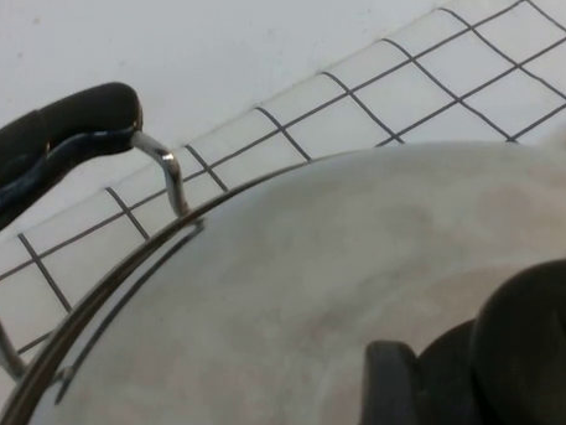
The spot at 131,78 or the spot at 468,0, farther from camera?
spot at 468,0
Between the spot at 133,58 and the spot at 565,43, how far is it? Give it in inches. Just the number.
11
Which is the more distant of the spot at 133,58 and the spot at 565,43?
spot at 565,43
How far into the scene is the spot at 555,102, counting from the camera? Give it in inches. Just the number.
18
